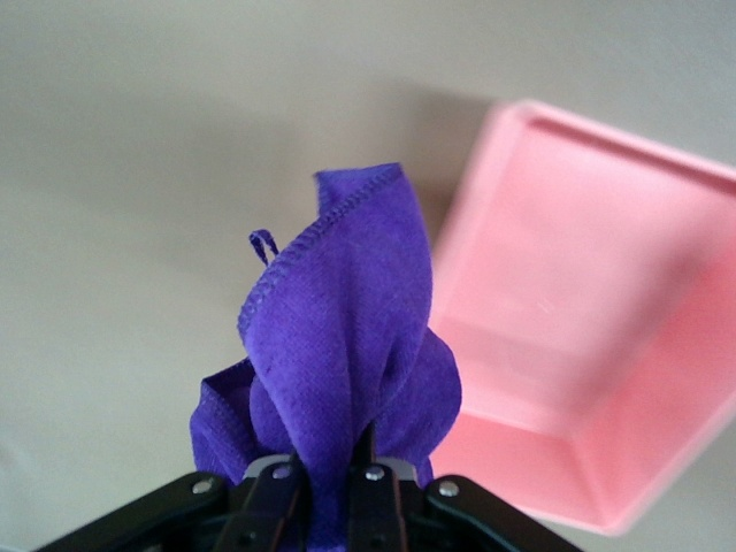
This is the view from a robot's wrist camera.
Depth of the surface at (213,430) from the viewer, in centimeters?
14.7 centimeters

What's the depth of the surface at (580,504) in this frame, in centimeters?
41.4 centimeters

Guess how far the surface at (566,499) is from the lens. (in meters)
0.414 meters

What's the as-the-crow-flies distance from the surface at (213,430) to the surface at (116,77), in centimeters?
31.7 centimeters

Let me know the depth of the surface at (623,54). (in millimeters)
310 millimeters

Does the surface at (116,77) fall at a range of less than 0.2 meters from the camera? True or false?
false

